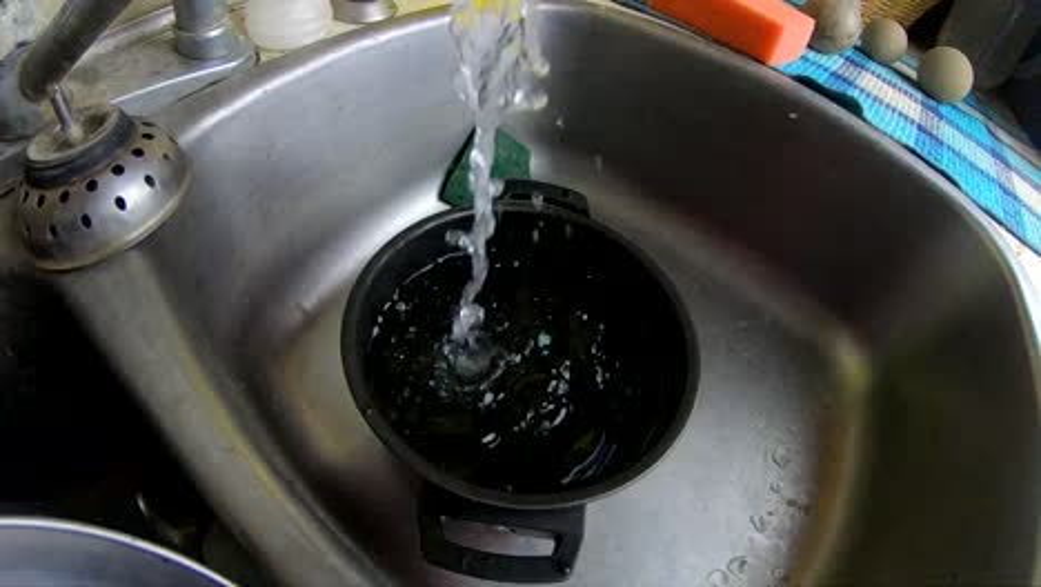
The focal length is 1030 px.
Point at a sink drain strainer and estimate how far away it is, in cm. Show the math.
Pixel: (98, 190)
Edge pixels: (23, 236), (174, 143)
Size in pixels = √((174 - 23)² + (236 - 143)²) = 177 px
True size ≈ 9.2 cm
Depth = focal length × true size / size in pixels = 1030 × 9.2 / 177 = 53.5 cm
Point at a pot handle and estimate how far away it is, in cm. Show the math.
Pixel: (548, 194)
Edge pixels: (503, 187), (588, 203)
Size in pixels = √((588 - 503)² + (203 - 187)²) = 86 px
True size ≈ 5.5 cm
Depth = focal length × true size / size in pixels = 1030 × 5.5 / 86 = 65.9 cm
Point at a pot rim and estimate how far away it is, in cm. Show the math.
Pixel: (470, 488)
Edge pixels: (341, 327), (688, 416)
Size in pixels = √((688 - 341)² + (416 - 327)²) = 358 px
True size ≈ 18.2 cm
Depth = focal length × true size / size in pixels = 1030 × 18.2 / 358 = 52.4 cm
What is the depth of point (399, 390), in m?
0.601
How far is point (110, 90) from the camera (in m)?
0.613
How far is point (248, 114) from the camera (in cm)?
62.6
